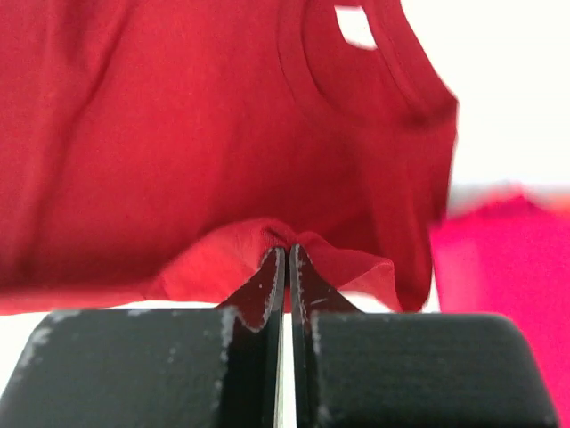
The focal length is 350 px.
I want to know how far the dark red t-shirt at (178, 134) is from the camera. Measure in centimeters. No need to be exact.

31 centimetres.

If I'm looking through this camera, how far away is the spot at pixel (247, 65)? Measure in centimeters. No need to be exact.

30 centimetres.

How far is the magenta-pink t-shirt at (508, 285) from where the picture was taken? Measure in centimeters. No need to be exact.

23 centimetres.

What depth does the camera see the spot at pixel (222, 140) at? Measure in centimeters. No need to be exact.

31 centimetres.

Quick one: depth of the spot at pixel (316, 112)? Measure in centimeters. No need to be exact.

29 centimetres.

Estimate the camera's range to the spot at pixel (498, 154). Measure in centimeters. No need to be exact.

24 centimetres.

The magenta-pink t-shirt at (508, 285) from the dark red t-shirt at (178, 134), distance? Measure in centimeters. No need to be exact.

29 centimetres.

Does the gap between the lens and the spot at pixel (435, 288) exceed 10 centimetres? Yes or no?

Yes.

